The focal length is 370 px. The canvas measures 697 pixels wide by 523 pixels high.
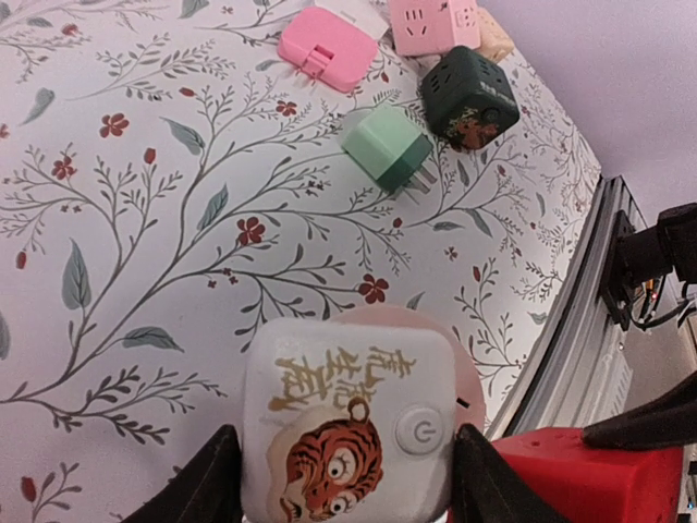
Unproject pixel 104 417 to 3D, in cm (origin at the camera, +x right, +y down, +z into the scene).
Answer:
(-10.1, 6.7, 12.2)

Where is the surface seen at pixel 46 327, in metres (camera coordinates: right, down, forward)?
(-0.128, 0.030, 0.122)

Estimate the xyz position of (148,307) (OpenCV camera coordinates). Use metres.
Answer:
(-0.087, 0.023, 0.147)

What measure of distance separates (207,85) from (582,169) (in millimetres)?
454

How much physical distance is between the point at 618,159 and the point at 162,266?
2.191 feet

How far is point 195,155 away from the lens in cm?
18.0

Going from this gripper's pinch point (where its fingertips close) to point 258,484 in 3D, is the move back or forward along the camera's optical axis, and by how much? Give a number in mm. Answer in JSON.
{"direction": "back", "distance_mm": 20}

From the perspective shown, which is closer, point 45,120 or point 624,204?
point 45,120

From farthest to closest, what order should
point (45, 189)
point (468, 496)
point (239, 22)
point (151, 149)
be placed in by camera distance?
point (239, 22) > point (151, 149) > point (45, 189) > point (468, 496)

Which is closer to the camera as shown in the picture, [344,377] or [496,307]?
[344,377]

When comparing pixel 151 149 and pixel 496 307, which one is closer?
pixel 151 149

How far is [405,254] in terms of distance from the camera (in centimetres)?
22.3

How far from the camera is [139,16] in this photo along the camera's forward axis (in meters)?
0.188

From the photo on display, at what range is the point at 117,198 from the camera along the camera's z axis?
0.504 feet

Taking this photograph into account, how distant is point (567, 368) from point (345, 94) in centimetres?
28.4

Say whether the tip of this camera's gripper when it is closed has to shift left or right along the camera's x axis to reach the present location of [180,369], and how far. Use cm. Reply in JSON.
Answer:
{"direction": "left", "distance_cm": 7.2}

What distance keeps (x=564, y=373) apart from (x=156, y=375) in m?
0.296

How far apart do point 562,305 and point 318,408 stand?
28.9cm

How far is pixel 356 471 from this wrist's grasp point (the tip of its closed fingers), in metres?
0.014

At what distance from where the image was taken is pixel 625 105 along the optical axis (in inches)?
17.37

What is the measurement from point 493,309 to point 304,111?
185 mm

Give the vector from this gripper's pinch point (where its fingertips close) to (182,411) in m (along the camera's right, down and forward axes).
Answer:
(-0.070, 0.014, 0.047)

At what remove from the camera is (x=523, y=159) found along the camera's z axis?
336 mm

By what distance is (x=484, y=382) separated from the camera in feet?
0.721

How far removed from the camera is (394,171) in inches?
8.47

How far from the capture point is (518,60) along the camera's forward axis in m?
0.444

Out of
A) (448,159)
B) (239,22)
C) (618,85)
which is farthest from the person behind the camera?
(618,85)
